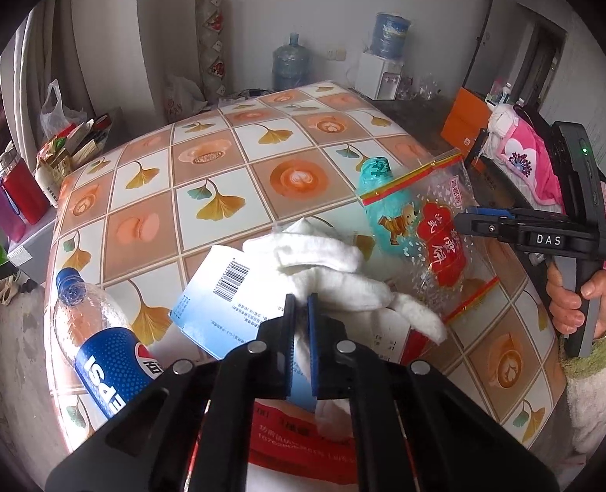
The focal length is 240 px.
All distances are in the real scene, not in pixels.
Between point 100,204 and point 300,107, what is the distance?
1.254ft

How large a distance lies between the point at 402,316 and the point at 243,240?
0.508 feet

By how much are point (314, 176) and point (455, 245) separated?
6.76 inches

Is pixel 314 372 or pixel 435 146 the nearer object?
pixel 314 372

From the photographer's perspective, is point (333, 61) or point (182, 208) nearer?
point (182, 208)

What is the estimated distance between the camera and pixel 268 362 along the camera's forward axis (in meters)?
0.07

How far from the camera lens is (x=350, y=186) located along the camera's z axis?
0.880ft

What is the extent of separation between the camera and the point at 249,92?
3.972 feet

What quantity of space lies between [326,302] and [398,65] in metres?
2.01

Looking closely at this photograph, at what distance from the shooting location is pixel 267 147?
0.978 feet

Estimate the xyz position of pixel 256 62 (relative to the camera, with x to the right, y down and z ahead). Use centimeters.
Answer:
(-30.2, -118.2, 118.1)

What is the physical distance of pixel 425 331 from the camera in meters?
0.11

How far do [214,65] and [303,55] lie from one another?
0.55 meters

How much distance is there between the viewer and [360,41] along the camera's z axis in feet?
4.25

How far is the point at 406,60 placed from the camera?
1499mm

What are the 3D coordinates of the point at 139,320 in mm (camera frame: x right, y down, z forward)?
(-142, 65, 165)

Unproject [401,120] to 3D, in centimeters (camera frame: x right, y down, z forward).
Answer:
(69.5, -87.9, 141.3)

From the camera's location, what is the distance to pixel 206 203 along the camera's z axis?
0.787 ft

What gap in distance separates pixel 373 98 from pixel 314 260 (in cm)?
193.9

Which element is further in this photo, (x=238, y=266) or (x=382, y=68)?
(x=382, y=68)

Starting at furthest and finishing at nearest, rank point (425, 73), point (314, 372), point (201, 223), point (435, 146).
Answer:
point (425, 73), point (435, 146), point (201, 223), point (314, 372)

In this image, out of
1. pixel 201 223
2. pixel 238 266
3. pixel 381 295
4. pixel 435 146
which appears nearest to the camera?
pixel 381 295

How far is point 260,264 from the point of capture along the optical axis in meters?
0.14
